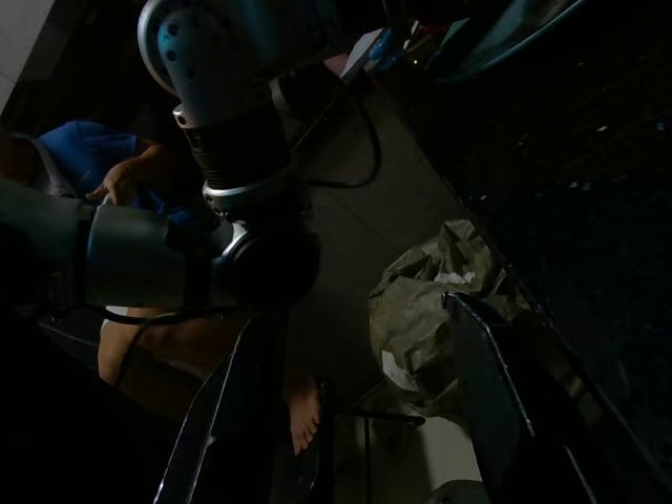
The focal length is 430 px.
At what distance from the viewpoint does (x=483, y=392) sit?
8.6 centimetres

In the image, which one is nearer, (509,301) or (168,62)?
(168,62)

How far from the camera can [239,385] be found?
76 millimetres

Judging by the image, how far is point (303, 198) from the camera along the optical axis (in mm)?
302

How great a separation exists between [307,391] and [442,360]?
38.8cm

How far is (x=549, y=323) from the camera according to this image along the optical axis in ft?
0.29

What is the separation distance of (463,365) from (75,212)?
261 millimetres

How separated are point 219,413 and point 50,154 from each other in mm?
1350

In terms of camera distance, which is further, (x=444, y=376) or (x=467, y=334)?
(x=444, y=376)

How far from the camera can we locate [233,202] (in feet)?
0.90

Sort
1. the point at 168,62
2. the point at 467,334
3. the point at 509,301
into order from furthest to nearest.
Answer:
the point at 509,301, the point at 168,62, the point at 467,334

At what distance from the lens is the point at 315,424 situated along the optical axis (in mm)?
1015

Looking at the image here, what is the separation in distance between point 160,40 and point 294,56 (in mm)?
74

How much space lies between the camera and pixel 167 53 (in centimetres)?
23.3

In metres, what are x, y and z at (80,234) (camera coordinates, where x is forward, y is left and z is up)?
(0.261, 0.158, 0.004)

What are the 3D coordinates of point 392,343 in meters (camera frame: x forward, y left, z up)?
(0.968, -0.129, -0.232)

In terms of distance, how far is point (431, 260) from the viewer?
1.05 m

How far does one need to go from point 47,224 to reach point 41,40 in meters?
1.17

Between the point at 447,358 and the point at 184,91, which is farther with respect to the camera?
the point at 447,358

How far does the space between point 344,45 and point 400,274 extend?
0.85 meters

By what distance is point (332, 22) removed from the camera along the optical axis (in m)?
0.25

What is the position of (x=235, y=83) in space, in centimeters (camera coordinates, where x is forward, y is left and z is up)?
(24.6, 5.8, 9.2)

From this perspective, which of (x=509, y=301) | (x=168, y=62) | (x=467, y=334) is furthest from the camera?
(x=509, y=301)
